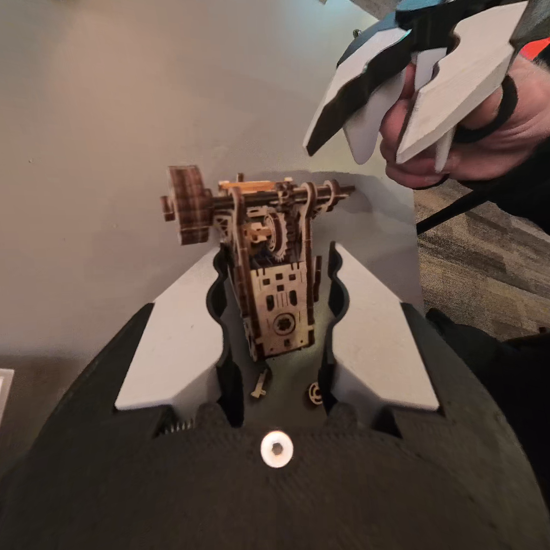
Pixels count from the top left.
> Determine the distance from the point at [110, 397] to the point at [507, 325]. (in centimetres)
185.4 centimetres or so.
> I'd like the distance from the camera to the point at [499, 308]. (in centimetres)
Roughly 138.6 centimetres from the viewpoint.
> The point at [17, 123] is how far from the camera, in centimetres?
About 15.0 centimetres.
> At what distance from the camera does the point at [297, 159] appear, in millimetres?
About 224 millimetres from the camera.
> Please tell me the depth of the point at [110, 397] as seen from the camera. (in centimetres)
That's 6.3 centimetres.
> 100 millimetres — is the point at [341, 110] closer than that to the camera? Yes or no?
No.
